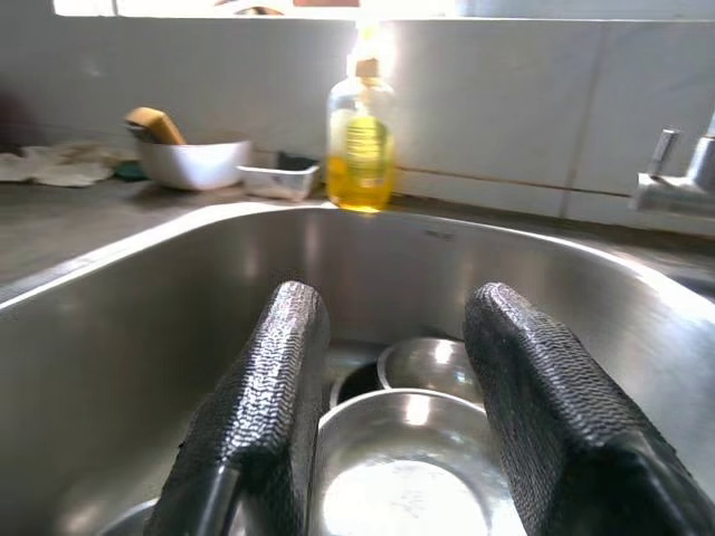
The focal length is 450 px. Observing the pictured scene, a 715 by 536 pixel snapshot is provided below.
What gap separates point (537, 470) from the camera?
0.067 metres

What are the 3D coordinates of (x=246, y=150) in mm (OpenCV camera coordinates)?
(-130, -134, 532)

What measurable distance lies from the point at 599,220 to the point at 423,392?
0.901 feet

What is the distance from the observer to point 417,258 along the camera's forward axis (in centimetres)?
49.4

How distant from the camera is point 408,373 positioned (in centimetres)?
46.5

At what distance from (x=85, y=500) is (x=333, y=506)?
0.600ft

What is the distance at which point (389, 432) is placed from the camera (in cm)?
35.1

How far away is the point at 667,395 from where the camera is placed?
0.335 meters

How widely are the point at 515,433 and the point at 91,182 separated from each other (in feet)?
1.970

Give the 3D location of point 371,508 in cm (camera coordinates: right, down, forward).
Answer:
(1.0, 16.8, 31.3)

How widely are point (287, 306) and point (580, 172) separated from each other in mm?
466

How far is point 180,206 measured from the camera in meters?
0.477

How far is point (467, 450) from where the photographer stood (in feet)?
1.122

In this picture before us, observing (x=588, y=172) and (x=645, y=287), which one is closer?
(x=645, y=287)

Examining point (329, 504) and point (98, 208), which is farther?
point (98, 208)

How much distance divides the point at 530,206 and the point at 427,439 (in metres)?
0.280

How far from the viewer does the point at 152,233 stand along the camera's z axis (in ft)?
1.303

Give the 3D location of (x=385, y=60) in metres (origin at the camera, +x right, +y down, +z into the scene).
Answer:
(0.031, -0.223, 0.497)

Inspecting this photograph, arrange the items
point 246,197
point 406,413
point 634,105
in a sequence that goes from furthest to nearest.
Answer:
point 246,197, point 634,105, point 406,413

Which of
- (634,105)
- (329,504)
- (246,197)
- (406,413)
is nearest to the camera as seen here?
(329,504)

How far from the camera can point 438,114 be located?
49.8 centimetres

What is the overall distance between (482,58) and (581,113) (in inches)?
4.46

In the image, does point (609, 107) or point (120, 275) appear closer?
point (120, 275)
